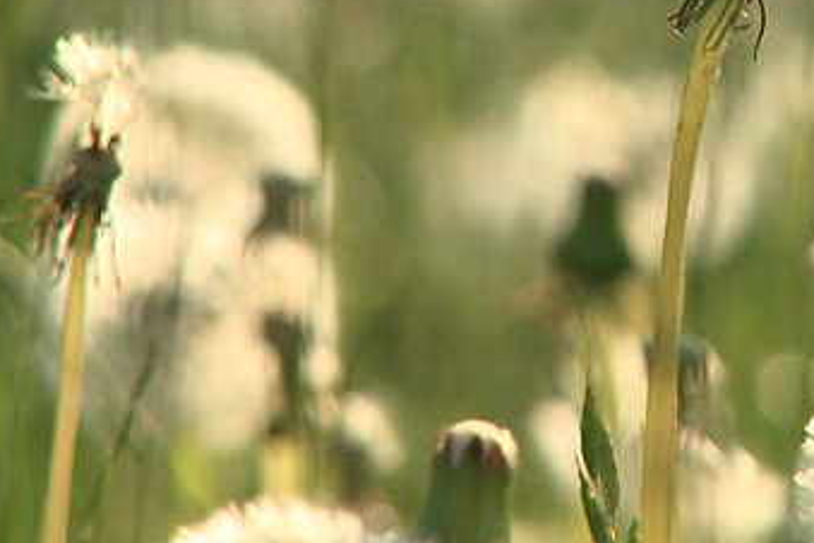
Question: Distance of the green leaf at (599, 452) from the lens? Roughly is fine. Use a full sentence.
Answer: The z-distance from the camera to the green leaf at (599, 452) is 37 centimeters.

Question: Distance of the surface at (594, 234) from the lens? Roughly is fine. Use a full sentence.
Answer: The z-distance from the camera to the surface at (594, 234) is 62 centimeters.

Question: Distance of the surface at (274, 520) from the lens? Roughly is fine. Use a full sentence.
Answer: The z-distance from the camera to the surface at (274, 520) is 38 centimeters.

